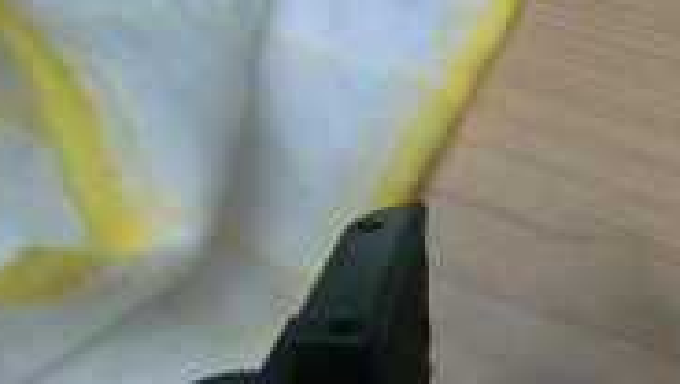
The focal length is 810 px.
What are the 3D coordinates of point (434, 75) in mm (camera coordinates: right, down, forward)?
(19, -23, 162)

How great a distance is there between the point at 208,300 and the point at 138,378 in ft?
0.054

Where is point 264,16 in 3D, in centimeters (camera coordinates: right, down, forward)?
(-1.5, -3.8, 18.2)

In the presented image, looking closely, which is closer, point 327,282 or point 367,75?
point 327,282

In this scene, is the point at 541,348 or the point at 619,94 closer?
the point at 541,348

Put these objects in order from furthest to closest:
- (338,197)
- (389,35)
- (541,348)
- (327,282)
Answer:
(389,35), (338,197), (541,348), (327,282)

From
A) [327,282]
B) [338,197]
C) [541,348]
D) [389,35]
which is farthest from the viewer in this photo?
[389,35]

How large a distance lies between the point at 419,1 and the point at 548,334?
8.2cm

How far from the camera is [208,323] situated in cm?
14.0

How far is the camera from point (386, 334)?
0.250 feet

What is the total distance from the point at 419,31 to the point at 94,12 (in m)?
0.063

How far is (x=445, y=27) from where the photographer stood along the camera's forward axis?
0.169 meters

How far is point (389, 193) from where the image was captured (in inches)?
5.78

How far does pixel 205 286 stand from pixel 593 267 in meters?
0.067

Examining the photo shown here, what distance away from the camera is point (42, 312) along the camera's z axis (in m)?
0.140

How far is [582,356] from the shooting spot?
4.87 inches

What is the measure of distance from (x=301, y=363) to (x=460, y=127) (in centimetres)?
8.9

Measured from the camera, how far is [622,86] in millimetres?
154

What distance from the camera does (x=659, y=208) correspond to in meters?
0.136

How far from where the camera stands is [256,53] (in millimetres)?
174

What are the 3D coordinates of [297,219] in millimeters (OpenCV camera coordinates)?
(-7, 5, 148)

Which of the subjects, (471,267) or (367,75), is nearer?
(471,267)

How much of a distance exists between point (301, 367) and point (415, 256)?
1.04 inches
